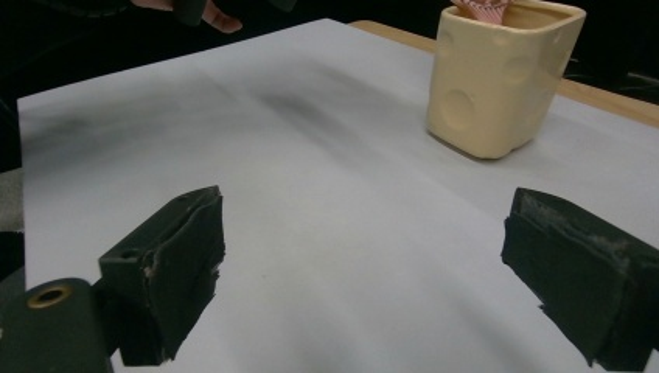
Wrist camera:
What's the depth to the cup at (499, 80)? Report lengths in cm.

Depth: 23.7 cm.

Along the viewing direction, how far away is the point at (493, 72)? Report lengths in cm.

The camera is 23.8 cm from the point at (493, 72).

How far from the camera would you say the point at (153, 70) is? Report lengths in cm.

About 49.5 cm from the camera.

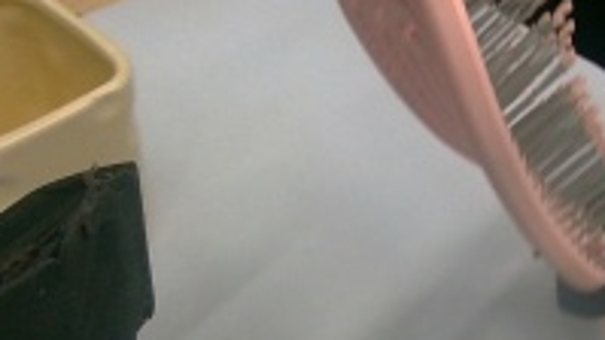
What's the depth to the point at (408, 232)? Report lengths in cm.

Depth: 35.5 cm.

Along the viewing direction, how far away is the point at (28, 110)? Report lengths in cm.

The camera is 32.0 cm from the point at (28, 110).

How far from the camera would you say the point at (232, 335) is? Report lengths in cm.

About 30.7 cm from the camera.

